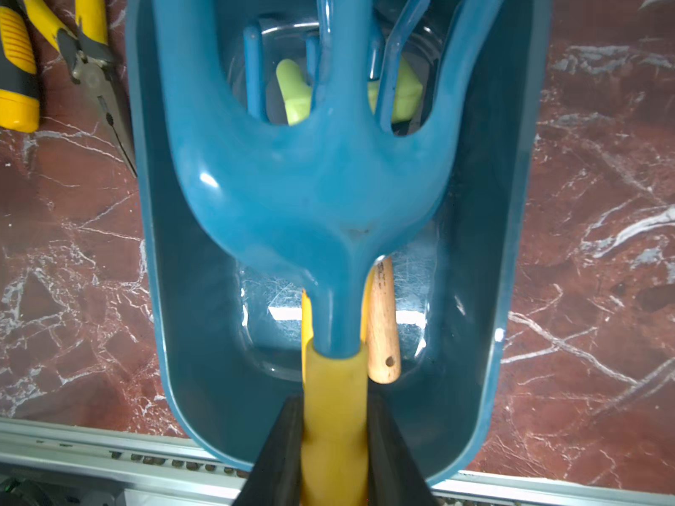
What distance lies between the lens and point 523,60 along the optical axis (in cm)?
10.5

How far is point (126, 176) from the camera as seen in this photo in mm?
203

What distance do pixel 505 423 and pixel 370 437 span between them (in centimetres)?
18.1

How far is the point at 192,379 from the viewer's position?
0.163 metres

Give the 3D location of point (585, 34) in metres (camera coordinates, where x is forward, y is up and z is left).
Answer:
(0.153, 0.109, -0.132)

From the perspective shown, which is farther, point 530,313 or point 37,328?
point 37,328

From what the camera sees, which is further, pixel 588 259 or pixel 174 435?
pixel 174 435

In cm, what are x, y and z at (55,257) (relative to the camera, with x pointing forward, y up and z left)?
(22.5, -0.3, 22.7)

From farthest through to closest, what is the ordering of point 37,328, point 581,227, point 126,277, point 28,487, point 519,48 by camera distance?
point 28,487 → point 37,328 → point 126,277 → point 581,227 → point 519,48

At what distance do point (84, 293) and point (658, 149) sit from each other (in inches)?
15.70

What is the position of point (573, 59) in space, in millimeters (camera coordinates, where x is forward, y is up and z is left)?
(156, 98, -128)

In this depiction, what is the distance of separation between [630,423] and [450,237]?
0.171m

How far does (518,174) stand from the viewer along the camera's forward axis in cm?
11.0

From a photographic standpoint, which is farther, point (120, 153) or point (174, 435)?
point (174, 435)

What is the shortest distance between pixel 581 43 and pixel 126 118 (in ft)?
0.904

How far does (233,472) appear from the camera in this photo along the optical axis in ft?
0.863

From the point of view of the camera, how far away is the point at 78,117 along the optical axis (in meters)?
0.198

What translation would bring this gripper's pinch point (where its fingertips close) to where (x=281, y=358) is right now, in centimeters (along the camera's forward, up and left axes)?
(11.4, -2.3, 4.1)

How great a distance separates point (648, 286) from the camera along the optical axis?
0.175m

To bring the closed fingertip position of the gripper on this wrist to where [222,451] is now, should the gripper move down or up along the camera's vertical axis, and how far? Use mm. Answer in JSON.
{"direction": "down", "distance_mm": 53}

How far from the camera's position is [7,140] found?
0.685 feet

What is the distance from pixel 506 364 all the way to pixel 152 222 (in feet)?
0.748

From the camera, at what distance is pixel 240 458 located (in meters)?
0.158

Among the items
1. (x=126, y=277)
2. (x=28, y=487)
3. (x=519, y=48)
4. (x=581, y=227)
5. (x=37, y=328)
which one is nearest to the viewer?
(x=519, y=48)

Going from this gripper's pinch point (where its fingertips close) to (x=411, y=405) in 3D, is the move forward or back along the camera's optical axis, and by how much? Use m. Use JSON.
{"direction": "forward", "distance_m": 0.089}

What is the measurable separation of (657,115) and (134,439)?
0.437 metres

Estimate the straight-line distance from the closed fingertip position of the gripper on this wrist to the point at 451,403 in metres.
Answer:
0.094
